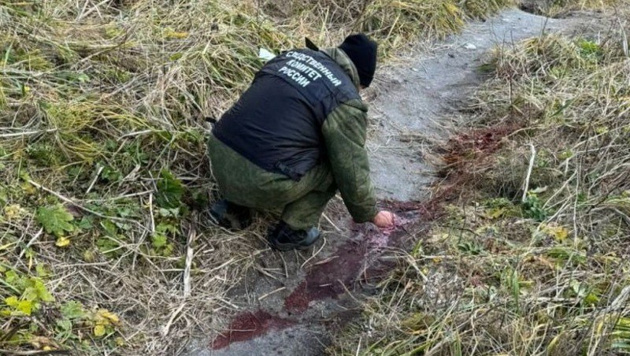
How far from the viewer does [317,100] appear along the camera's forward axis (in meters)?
2.71

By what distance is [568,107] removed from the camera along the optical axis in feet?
13.5

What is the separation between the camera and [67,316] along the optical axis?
2391mm

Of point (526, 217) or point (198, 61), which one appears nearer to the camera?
point (526, 217)

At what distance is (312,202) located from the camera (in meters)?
3.05

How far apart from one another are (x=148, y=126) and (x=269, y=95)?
2.91ft

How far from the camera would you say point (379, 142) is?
4.25 m

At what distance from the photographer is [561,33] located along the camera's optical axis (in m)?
5.76

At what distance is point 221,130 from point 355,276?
101 cm

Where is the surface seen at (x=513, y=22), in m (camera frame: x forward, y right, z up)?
(6.76, 2.25, 1.77)

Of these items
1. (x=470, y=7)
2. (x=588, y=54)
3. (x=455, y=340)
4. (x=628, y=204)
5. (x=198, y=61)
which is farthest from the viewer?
(x=470, y=7)

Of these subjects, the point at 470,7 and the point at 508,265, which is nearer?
the point at 508,265

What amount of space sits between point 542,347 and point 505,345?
0.14 metres

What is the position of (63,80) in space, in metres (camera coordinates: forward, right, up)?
(3.45, -1.46, 0.56)

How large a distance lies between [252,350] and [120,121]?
1487 mm

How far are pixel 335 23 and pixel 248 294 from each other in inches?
137

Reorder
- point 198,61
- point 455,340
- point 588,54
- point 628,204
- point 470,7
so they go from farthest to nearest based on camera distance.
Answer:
point 470,7
point 588,54
point 198,61
point 628,204
point 455,340

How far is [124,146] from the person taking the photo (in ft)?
10.5

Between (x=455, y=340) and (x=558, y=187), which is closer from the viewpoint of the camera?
(x=455, y=340)

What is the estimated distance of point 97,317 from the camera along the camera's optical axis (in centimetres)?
247

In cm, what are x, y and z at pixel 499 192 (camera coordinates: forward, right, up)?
(346, 107, -8)

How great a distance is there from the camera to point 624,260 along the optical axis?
2.57 metres

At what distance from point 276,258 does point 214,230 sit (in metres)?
0.35
